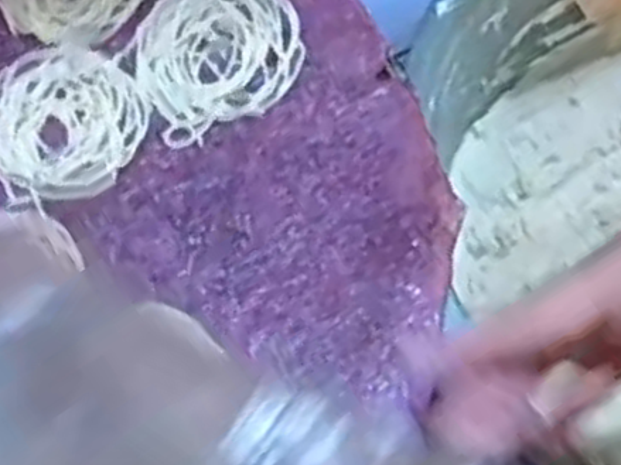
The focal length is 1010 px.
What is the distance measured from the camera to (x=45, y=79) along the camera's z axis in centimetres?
49.0

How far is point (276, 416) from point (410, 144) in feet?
0.91

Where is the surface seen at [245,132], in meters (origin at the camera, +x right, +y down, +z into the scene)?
(-0.031, -0.048, 0.483)

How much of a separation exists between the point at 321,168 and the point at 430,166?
0.05 metres

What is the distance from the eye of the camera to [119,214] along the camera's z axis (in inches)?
18.30

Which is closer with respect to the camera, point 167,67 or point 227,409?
point 227,409

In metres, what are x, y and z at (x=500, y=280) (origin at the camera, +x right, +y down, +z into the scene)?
(0.115, 0.029, 0.624)

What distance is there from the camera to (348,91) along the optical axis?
48.4cm

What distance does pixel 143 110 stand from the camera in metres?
0.48

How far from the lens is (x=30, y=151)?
47.5 centimetres

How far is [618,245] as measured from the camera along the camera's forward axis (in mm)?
315

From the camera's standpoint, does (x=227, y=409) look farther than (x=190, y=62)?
No

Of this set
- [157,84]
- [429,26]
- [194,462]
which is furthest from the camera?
[429,26]

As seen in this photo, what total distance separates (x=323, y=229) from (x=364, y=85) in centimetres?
7.6

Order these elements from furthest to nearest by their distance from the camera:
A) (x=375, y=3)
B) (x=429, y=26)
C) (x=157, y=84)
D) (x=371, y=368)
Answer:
(x=375, y=3), (x=429, y=26), (x=157, y=84), (x=371, y=368)

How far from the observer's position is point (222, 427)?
198 millimetres

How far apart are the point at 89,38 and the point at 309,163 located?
127mm

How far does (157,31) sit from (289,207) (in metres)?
0.11

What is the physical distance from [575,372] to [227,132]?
0.21 metres

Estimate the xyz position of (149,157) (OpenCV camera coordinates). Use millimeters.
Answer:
(-76, -35, 477)

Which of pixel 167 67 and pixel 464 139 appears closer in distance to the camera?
pixel 167 67

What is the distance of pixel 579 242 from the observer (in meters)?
0.63

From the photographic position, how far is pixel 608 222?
2.105ft
